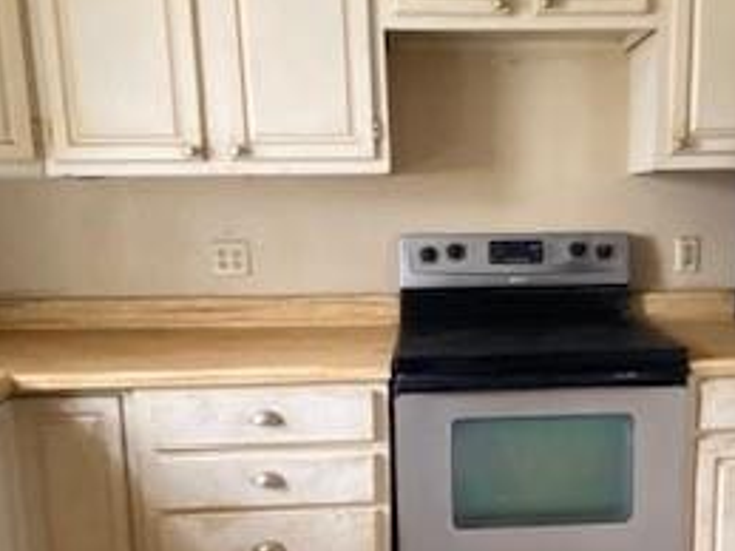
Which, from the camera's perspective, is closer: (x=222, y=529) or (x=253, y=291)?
(x=222, y=529)

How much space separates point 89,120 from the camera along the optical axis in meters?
2.16

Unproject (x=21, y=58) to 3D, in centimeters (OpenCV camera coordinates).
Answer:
(-81, -51, 215)

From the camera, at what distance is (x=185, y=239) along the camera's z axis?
249 cm

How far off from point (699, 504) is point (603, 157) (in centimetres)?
105

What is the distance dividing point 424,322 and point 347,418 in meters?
0.49

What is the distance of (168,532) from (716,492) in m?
1.35

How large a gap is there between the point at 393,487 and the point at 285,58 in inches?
43.1

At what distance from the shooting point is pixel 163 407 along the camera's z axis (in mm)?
1973

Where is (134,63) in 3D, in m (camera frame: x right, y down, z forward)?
(-0.55, -0.51, 2.14)

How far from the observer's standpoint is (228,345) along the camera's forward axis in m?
2.24

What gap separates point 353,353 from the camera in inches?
81.7

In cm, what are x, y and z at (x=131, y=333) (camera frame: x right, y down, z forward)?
(-65, 18, 245)

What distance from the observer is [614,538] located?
1.90m

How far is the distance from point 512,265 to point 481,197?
0.76ft

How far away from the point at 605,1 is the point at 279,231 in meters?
1.11

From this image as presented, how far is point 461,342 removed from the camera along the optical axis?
203 cm

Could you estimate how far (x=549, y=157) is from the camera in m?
2.39

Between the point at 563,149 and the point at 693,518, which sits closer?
the point at 693,518

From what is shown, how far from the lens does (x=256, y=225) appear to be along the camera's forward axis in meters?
2.46
